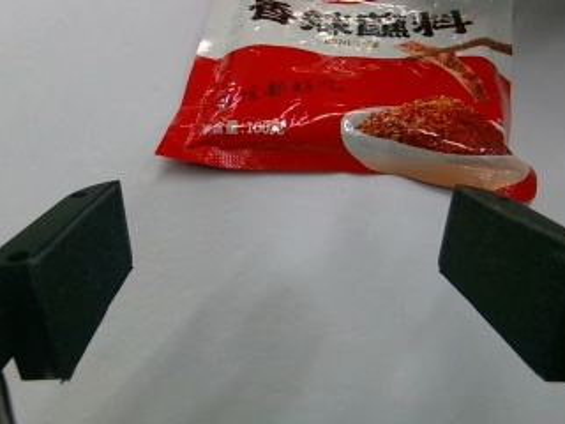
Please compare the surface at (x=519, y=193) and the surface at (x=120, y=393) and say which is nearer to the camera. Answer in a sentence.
The nearer to the camera, of the surface at (x=519, y=193) and the surface at (x=120, y=393), is the surface at (x=120, y=393).
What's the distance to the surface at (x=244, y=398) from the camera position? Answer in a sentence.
The camera is separated from the surface at (x=244, y=398) by 4.8 inches.
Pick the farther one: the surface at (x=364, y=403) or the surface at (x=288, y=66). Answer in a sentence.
Of the pair the surface at (x=364, y=403) and the surface at (x=288, y=66), the one farther out is the surface at (x=288, y=66).
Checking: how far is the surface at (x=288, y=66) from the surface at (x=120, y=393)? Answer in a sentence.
distance from the surface at (x=288, y=66) to the surface at (x=120, y=393) is roughly 5.8 inches
